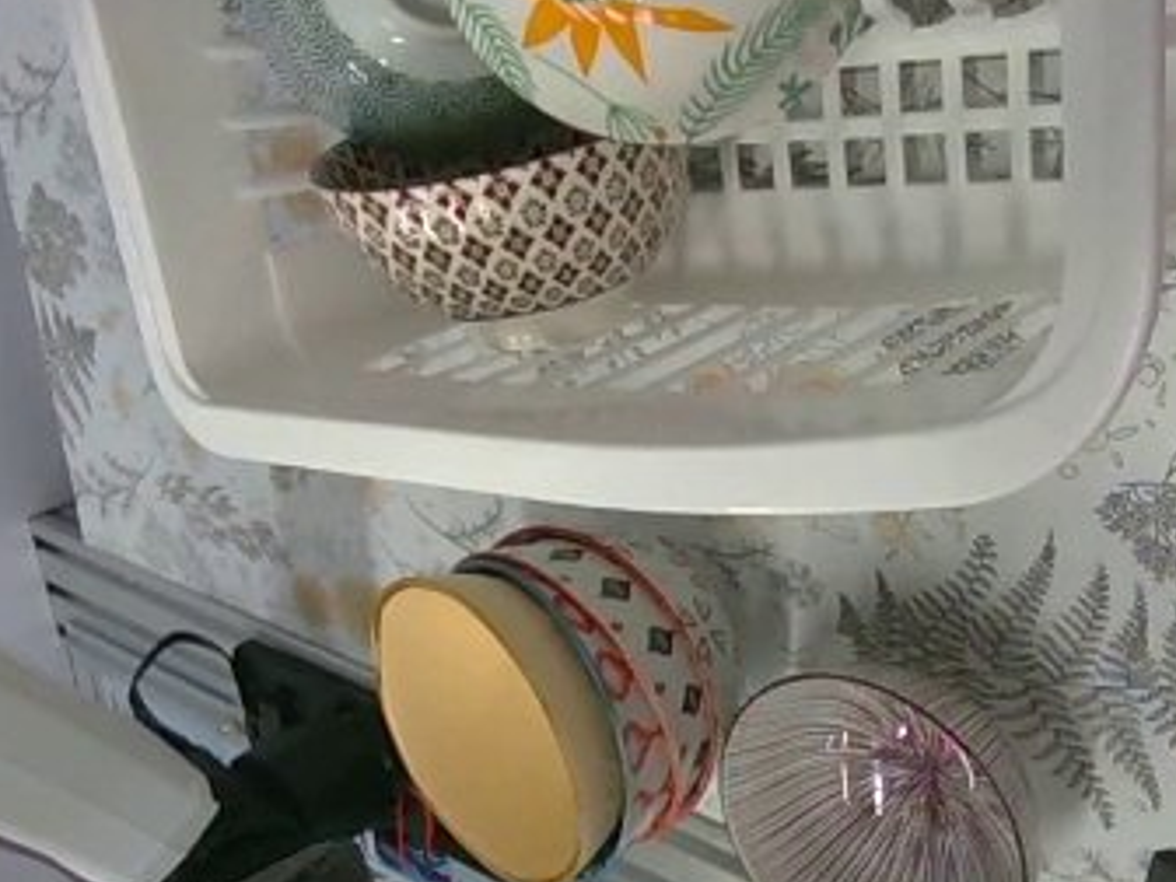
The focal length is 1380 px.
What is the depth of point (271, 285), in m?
0.430
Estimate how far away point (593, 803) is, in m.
0.434
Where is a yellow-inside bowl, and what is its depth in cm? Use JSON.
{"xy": [491, 705], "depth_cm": 44.3}
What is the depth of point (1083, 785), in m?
0.456
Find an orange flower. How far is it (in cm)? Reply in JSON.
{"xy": [572, 5], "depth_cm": 32.3}
